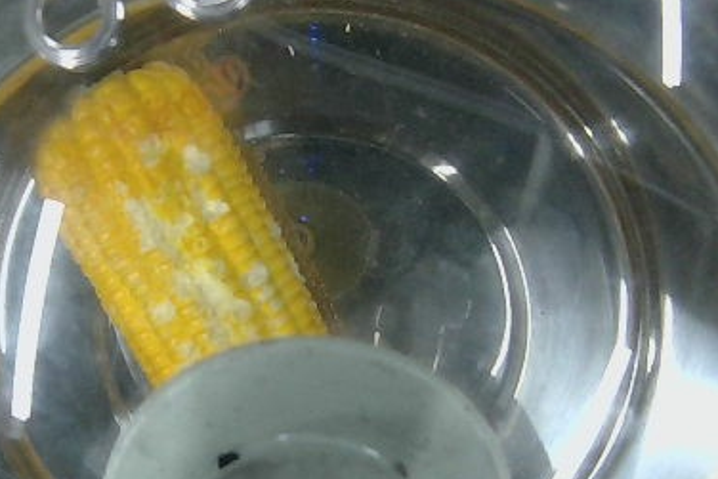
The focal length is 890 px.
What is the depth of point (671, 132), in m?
0.193
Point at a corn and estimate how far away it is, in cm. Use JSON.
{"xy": [178, 256], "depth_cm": 21.1}
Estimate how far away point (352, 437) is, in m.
0.148
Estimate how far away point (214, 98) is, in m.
0.238
